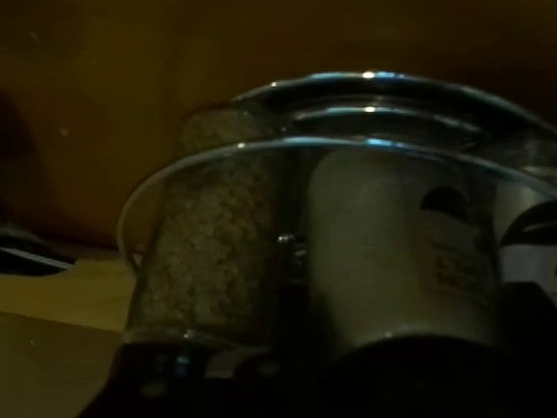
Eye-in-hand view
Input: Measure the point at (141, 103) to the point at (528, 243), straight line.
(A) 1.8 inches
(B) 3.2 inches
(C) 5.7 inches
(D) 10.1 inches
Output: (C)
Input: Find the depth of the point at (175, 37).
(A) 15.9 inches
(B) 9.0 inches
(C) 2.9 inches
(D) 5.1 inches
Output: (B)
Input: Estimate the distance between the camera and the labelled jar at (550, 237).
(A) 15.8 inches
(B) 7.0 inches
(C) 10.5 inches
(D) 23.9 inches
Output: (B)
Input: I want to know how far the point at (428, 101) is from the camera.
(A) 25.5 inches
(B) 8.0 inches
(C) 4.5 inches
(D) 14.3 inches
Output: (B)
Input: How far is the labelled jar at (550, 237) from the point at (230, 164)?
(A) 3.3 inches
(B) 6.1 inches
(C) 1.8 inches
(D) 1.0 inches
Output: (A)
Input: does the point at (141, 103) sit closer to the lens than the point at (279, 191) does
(A) Yes
(B) No
Output: (B)
Input: How far into the scene is the point at (230, 164), counting from the camera?
(A) 25.2 inches
(B) 8.0 inches
(C) 14.2 inches
(D) 44.8 inches
Output: (B)
Input: is the camera less than 5 inches away from the point at (528, 243)
(A) No
(B) Yes
Output: (A)
